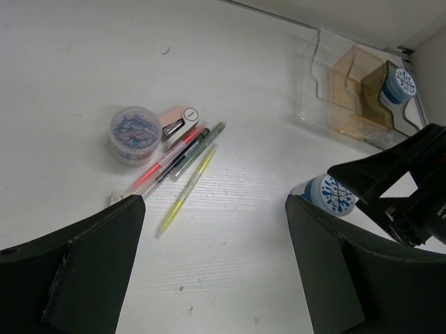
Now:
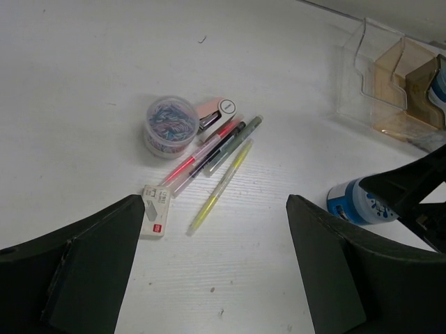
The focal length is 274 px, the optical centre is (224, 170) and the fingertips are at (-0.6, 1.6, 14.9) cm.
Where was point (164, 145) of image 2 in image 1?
[129, 153]
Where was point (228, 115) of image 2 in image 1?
[192, 123]
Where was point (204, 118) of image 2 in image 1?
[168, 126]
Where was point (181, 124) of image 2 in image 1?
[145, 132]
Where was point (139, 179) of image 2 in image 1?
[106, 186]
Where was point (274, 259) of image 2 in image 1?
[241, 257]
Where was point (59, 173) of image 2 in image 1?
[26, 183]
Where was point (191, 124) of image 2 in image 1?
[155, 132]
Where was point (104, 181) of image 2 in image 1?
[71, 190]
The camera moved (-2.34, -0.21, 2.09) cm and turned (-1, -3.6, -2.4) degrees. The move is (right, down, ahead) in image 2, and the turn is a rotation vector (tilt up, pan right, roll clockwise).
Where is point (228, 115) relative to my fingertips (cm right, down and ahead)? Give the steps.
In image 1: (192, 123)
Lens distortion: small
With the camera's turn undone = (192, 123) rotated by (1, 3.6, 2.4) degrees = (211, 117)
Disparity in x = 211 - 228 = -17 px
Pixels from centre = 211 - 224 = -13 px
Depth = (focal length * move right - pixels from centre * move ahead) / disparity = (274 * (-2.34) - (-13) * 2.09) / (-17) = (-641.16 - (-27.17)) / (-17) = -613.99 / (-17) = 36.1 cm
Right of the camera = (x - centre x) * depth / focal length = (228 - 224) * 36.1 / 274 = 0.5 cm
Down from the camera = (y - centre y) * depth / focal length = (115 - 170) * 36.1 / 274 = -7.2 cm
From the fingertips = (right, down, depth) - fingertips = (0.5, -7.2, 36.1) - (-0.6, 1.6, 14.9) = (1.1, -8.8, 21.2) cm
Is that point where the fingertips would close? no
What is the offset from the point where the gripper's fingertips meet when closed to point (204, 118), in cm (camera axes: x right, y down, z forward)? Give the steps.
In image 1: (168, 126)
Lens distortion: small
With the camera's turn undone = (168, 126) rotated by (1, 3.6, 2.4) degrees = (188, 120)
Disparity in x = 188 - 204 = -16 px
Pixels from centre = 188 - 224 = -36 px
Depth = (focal length * move right - pixels from centre * move ahead) / disparity = (274 * (-2.34) - (-36) * 2.09) / (-16) = (-641.16 - (-75.24)) / (-16) = -565.92 / (-16) = 35.4 cm
Right of the camera = (x - centre x) * depth / focal length = (204 - 224) * 35.4 / 274 = -2.6 cm
Down from the camera = (y - centre y) * depth / focal length = (118 - 170) * 35.4 / 274 = -6.7 cm
From the fingertips = (right, down, depth) - fingertips = (-2.6, -6.7, 35.4) - (-0.6, 1.6, 14.9) = (-2.0, -8.3, 20.5) cm
Is that point where the fingertips would close? no
